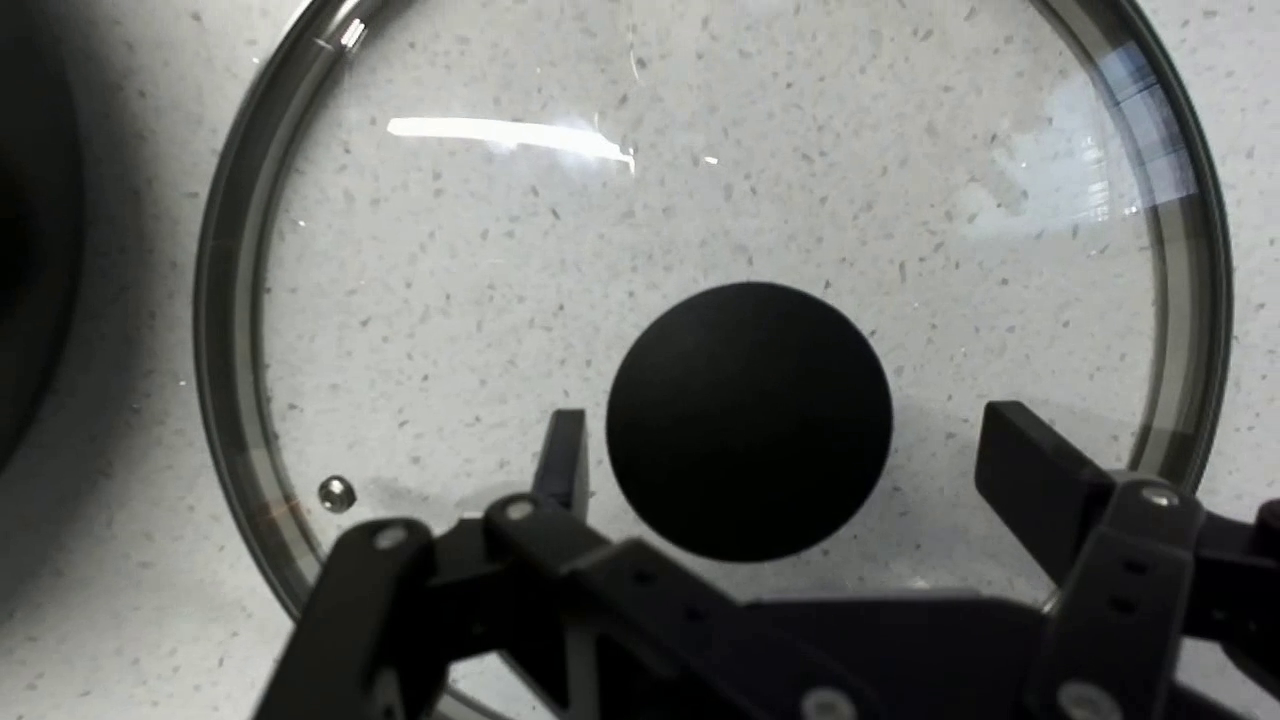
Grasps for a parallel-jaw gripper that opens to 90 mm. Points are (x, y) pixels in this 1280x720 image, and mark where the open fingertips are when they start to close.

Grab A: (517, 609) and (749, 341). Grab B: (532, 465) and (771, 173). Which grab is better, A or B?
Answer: B

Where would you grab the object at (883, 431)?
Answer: [[585, 473], [879, 311]]

